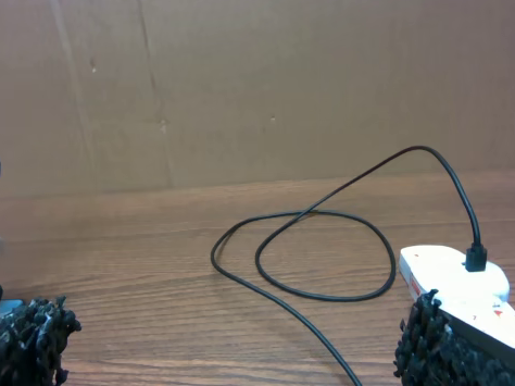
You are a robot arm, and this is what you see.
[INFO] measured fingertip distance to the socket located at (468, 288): 25.2 cm
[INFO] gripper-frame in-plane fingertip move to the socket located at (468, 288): right by 17.7 cm; down by 11.0 cm
